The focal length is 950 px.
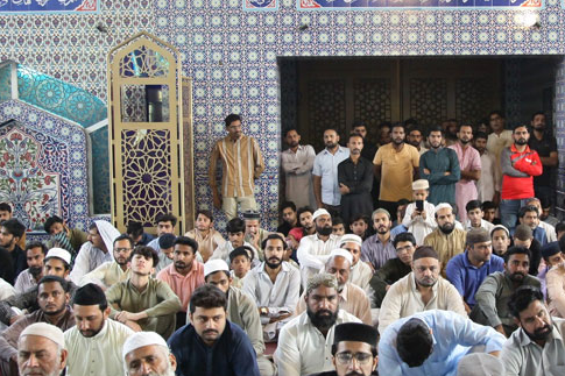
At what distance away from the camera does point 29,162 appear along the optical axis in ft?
29.9

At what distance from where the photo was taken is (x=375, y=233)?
7.29 metres

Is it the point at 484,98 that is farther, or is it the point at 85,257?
the point at 484,98

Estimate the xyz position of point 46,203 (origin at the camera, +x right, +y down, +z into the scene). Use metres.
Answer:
(-2.16, 0.14, 9.05)

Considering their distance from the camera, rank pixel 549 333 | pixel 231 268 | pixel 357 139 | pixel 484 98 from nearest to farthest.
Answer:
pixel 549 333 < pixel 231 268 < pixel 357 139 < pixel 484 98

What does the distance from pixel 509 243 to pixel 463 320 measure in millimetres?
2570

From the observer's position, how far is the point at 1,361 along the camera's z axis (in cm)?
497

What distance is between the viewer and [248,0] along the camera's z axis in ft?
28.4

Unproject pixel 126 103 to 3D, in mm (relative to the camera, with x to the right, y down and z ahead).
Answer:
(-1383, -760, 8709)

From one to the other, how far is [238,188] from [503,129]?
8.68 ft

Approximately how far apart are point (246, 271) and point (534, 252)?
199 cm

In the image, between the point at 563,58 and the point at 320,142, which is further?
the point at 320,142

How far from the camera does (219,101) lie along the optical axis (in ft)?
28.7

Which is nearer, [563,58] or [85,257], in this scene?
[85,257]

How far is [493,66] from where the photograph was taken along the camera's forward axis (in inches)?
396

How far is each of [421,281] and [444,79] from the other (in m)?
5.56

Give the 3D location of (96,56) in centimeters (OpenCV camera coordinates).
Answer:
(-168, -120, 891)

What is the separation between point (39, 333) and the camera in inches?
126

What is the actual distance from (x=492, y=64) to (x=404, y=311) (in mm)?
5736

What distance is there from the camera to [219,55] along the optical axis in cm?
872

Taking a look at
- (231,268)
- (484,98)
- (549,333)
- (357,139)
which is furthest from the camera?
(484,98)

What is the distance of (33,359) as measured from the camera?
123 inches

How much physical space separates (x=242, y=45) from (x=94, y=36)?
1.36 m
